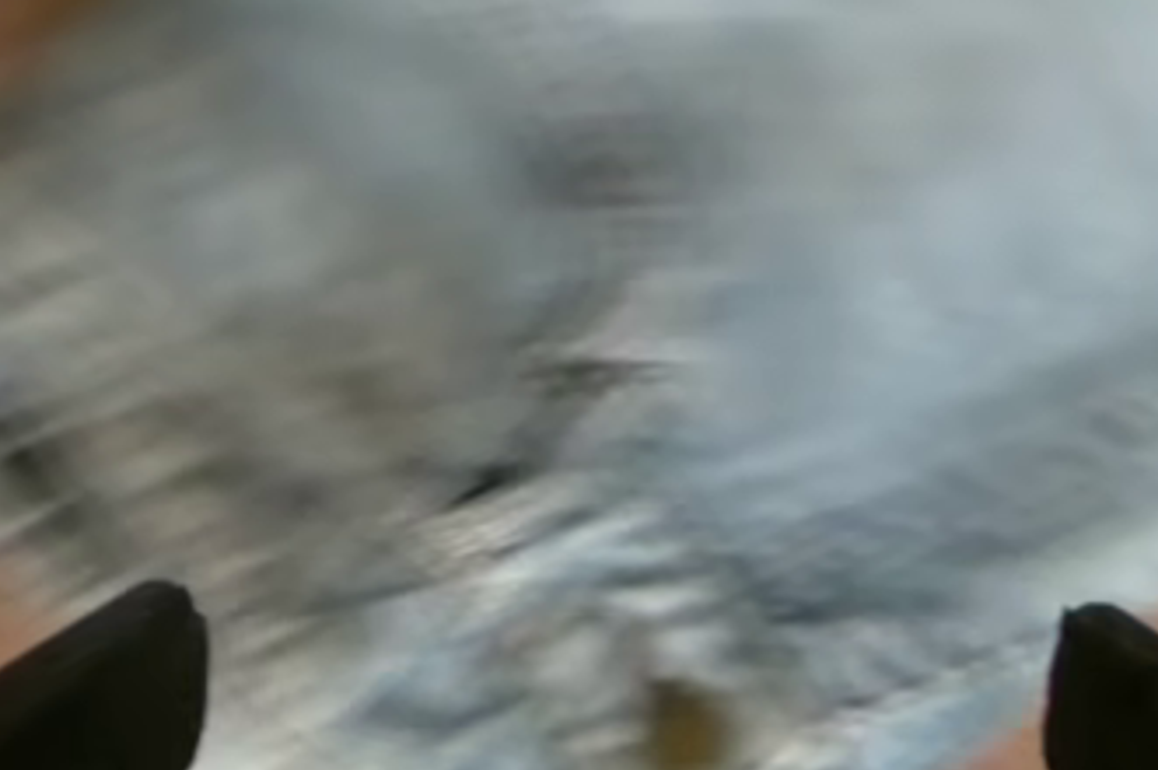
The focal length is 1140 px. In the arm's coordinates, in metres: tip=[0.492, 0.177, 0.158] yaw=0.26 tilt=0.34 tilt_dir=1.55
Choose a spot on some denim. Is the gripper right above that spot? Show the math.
Denim: at (641, 267)
Spot straight below the gripper: (557, 299)
Offset right in the image ≈ 0.019 m
Offset up in the image ≈ 0.007 m
Image right, in the arm's axes = (cos(yaw), sin(yaw)) = (cos(0.26), sin(0.26)) = (0.966, 0.257)
Image up, in the arm's axes = (-sin(yaw), cos(yaw)) = (-0.257, 0.966)
Move = offset right × image right + offset up × image up = 0.019 × (0.966, 0.257) + 0.007 × (-0.257, 0.966) = (0.017, 0.012) m
New position = tip + move = (0.492, 0.177) + (0.017, 0.012) = (0.509, 0.189) m
Distance to move = √(0.017² + 0.012²) = 0.021 m
Lined up (within 0.02 m)? 0.021 ≥ 0.02, so no
